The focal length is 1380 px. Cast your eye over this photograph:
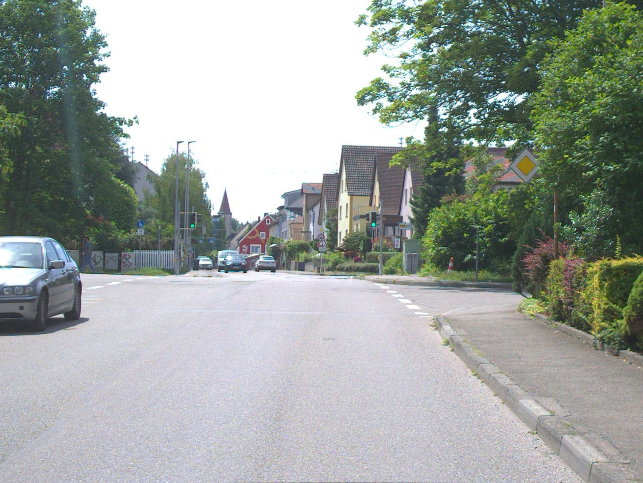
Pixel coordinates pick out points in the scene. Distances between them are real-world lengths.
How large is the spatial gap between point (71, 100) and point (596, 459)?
57307mm

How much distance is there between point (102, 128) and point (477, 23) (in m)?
26.7

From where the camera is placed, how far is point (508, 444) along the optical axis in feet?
32.1

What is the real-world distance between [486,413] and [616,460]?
126 inches

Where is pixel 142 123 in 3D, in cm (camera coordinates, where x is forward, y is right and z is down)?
(6652, -861, -566)

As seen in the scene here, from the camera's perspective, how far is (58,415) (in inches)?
437

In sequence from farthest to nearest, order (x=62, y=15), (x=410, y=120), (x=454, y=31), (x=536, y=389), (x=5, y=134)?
1. (x=62, y=15)
2. (x=410, y=120)
3. (x=454, y=31)
4. (x=5, y=134)
5. (x=536, y=389)

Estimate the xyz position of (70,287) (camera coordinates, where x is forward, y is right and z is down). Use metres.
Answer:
(21.16, -3.86, 0.70)

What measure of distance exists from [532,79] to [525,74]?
0.86 meters

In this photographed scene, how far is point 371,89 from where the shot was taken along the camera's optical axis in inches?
1738

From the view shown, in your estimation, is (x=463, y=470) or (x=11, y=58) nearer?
(x=463, y=470)

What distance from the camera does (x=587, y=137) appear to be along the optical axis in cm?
1885

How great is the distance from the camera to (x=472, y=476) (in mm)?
8352

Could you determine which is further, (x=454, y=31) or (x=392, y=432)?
(x=454, y=31)

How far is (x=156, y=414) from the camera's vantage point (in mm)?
11167

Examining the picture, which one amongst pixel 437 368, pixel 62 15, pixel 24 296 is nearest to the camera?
pixel 437 368

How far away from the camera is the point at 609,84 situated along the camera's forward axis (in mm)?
17660

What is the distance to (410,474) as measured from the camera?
28.1 feet

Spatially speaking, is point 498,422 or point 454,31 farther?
point 454,31

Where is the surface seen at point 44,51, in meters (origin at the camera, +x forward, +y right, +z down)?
(65.11, -13.09, -8.91)

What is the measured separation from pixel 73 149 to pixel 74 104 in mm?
2189

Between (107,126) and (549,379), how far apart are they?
56.2m

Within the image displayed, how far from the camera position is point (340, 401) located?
11889 millimetres
